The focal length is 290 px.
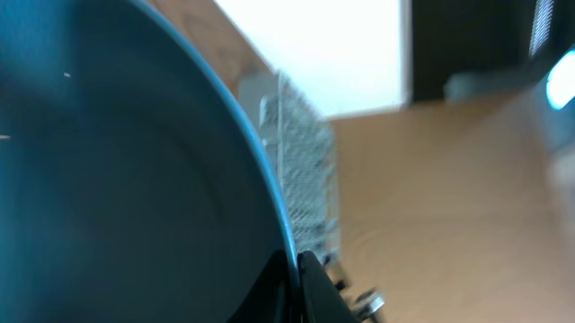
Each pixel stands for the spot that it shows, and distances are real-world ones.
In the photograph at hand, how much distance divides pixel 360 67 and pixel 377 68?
0.175ft

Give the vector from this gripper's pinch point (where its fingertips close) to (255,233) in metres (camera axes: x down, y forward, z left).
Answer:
(-0.007, 0.013, 0.012)

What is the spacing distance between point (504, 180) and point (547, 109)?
0.271 m

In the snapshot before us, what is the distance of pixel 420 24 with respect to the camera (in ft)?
2.406

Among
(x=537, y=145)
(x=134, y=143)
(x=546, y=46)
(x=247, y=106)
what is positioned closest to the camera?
(x=134, y=143)

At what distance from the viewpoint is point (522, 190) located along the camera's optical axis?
3.025ft

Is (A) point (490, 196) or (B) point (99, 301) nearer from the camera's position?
(B) point (99, 301)

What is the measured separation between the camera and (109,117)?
127 mm

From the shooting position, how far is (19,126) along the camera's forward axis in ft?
0.425

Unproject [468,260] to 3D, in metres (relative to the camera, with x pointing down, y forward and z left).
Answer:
(0.319, 0.936, -0.579)

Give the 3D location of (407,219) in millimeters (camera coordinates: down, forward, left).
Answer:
(203, 1035, -419)

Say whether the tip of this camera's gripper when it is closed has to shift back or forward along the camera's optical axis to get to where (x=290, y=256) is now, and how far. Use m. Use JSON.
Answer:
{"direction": "back", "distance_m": 0.018}

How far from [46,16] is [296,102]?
0.643 m

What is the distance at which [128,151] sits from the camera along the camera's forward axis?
12.8 centimetres

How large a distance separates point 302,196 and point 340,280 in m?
0.276

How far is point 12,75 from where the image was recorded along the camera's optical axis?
0.123 m

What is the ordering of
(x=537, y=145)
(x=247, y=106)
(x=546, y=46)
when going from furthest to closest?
(x=537, y=145)
(x=546, y=46)
(x=247, y=106)

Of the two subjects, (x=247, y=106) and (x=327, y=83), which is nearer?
(x=247, y=106)

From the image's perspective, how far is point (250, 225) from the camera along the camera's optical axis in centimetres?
10.9

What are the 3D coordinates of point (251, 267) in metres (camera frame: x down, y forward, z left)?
(0.040, 0.112, 0.015)

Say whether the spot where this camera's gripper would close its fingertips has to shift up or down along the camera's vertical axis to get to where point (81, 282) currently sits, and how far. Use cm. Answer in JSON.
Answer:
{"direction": "down", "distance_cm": 2.3}

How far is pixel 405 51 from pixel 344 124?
0.439m

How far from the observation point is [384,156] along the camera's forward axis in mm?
1115

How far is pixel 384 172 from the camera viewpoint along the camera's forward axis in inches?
43.37

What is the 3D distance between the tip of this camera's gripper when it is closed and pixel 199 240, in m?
0.045

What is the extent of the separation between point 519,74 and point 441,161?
1.230ft

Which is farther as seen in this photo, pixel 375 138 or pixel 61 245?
pixel 375 138
